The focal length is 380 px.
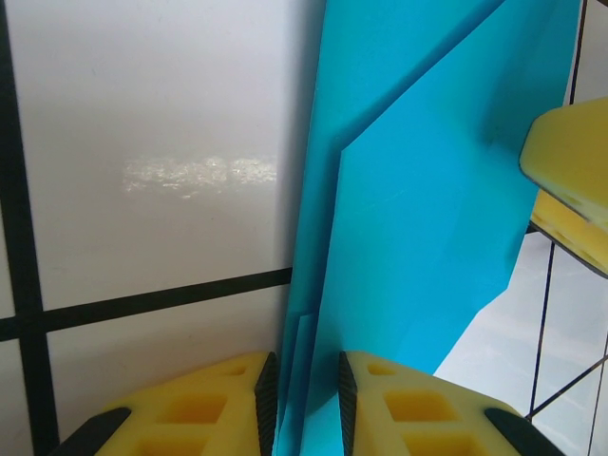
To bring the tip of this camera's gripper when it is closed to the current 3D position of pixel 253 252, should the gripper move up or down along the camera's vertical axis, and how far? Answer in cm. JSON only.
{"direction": "up", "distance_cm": 2.9}

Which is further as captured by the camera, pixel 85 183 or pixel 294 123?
pixel 294 123

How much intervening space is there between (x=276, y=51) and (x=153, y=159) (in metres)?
0.036

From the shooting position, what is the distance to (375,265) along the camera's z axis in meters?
0.094

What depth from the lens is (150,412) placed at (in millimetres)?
63

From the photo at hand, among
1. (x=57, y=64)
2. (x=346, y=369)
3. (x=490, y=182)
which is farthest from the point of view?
(x=490, y=182)

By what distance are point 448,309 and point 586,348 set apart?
0.171 metres

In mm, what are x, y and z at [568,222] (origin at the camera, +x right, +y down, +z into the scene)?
(90, -3, 126)

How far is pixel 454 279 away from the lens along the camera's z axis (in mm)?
116

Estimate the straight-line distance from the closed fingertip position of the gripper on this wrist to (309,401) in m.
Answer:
0.009

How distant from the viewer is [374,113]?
3.42 inches

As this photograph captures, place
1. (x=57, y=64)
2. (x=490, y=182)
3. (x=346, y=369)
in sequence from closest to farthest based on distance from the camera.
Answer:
(x=57, y=64) < (x=346, y=369) < (x=490, y=182)

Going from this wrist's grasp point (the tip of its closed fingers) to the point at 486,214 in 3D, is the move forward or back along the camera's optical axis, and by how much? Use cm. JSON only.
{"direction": "forward", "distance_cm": 2.2}

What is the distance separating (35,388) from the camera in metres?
0.065

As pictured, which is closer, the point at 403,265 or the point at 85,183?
the point at 85,183

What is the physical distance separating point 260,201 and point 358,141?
0.085 ft

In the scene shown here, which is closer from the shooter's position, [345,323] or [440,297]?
[345,323]

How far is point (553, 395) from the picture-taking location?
207 mm

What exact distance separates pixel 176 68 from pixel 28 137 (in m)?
0.028

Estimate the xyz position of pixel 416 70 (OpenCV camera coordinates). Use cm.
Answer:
(2.8, -3.9, 9.0)

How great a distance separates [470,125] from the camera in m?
0.102

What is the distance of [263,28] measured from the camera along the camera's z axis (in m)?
0.079

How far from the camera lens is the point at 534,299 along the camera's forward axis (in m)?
0.174

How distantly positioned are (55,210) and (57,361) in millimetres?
27

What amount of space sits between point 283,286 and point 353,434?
0.036 meters

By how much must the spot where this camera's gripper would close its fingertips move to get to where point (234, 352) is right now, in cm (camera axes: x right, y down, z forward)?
(-1.7, -0.6, -0.6)

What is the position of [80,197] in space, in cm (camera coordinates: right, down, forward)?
(-3.9, -0.6, 6.5)
